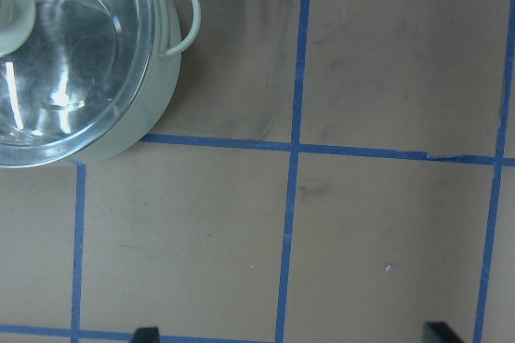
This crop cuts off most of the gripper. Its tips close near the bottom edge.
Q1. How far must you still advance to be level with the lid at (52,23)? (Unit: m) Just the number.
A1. 0.244

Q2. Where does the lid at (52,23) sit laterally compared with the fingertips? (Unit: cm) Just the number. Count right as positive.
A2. -19.6

